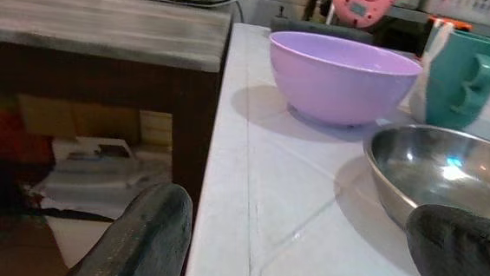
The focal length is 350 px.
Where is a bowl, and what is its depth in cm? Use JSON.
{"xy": [340, 75], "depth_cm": 27.0}
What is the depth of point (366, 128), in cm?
34.0
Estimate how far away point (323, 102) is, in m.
0.30
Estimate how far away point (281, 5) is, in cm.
103.2
